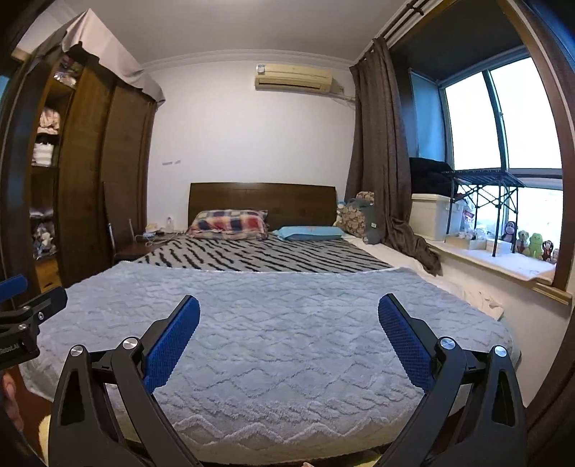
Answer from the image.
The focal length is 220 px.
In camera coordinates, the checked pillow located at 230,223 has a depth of 1.8m.
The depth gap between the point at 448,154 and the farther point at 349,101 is 0.4m.
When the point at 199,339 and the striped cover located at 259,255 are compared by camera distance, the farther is the striped cover located at 259,255.
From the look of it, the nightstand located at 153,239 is 1.8m from the camera.
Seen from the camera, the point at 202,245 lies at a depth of 1.5m.
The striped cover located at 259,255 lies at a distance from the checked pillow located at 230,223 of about 0.6m.
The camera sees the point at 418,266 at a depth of 1.2m.
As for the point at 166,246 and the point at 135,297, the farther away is the point at 166,246.
